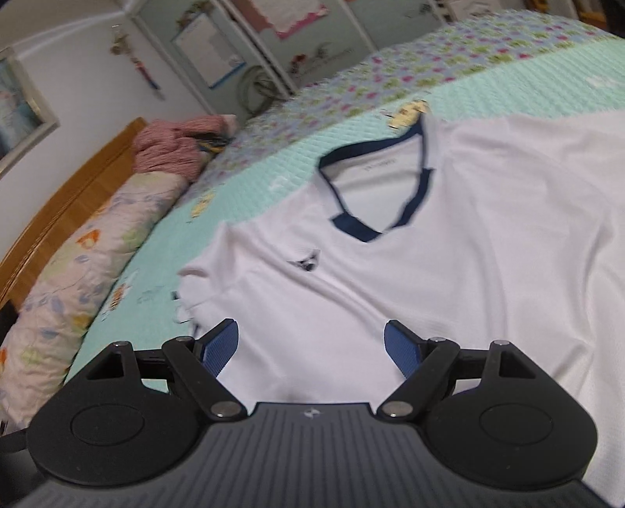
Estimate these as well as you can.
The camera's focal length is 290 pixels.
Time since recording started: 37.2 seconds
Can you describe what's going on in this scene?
A white short-sleeved top with a dark blue collar is spread out on a bed with a mint green quilted cover. A patterned pillow and a bunched pink cloth sit near the wooden headboard, with a framed picture on the wall and papers stuck up in the background. A black gripper with two blue-tipped fingers is in the foreground.
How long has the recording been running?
The recording has been running for 37.2 seconds.
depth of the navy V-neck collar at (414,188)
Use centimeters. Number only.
25.9
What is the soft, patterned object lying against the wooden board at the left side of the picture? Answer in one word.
Pillow
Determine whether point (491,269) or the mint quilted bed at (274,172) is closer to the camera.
point (491,269)
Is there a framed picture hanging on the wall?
Yes, on the left.
